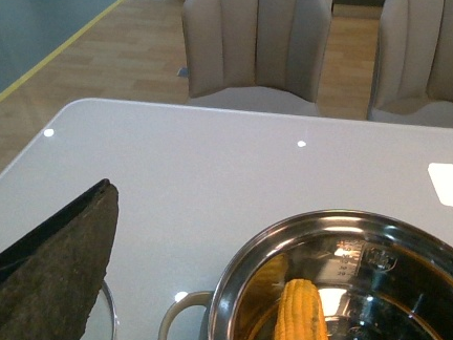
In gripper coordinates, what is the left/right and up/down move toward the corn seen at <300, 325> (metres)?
Right: 0.033 meters, down: 0.255 meters

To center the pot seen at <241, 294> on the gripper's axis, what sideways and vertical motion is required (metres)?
Left: 0.015 meters, down: 0.223 meters

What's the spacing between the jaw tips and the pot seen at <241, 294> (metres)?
About 0.262 meters

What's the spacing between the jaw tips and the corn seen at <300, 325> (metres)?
About 0.288 meters

